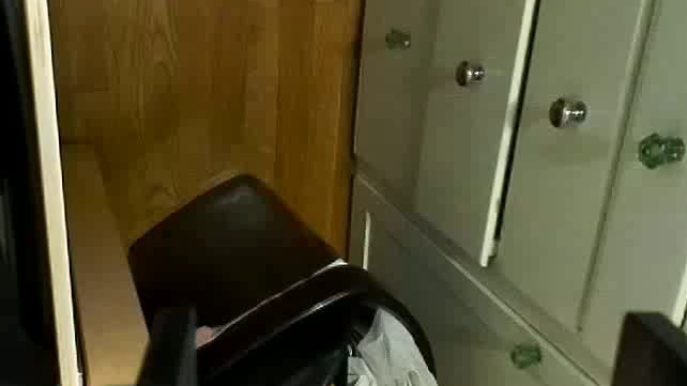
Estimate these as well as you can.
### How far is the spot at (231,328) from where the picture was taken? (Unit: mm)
Looks like 907 mm.

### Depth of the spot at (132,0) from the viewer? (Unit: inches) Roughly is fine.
Around 48 in.

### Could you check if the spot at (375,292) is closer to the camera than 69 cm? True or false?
false

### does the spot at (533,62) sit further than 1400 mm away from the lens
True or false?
false

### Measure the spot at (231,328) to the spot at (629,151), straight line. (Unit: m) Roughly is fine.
Around 0.46 m.

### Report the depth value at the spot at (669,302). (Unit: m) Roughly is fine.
The camera is 0.73 m from the spot at (669,302).

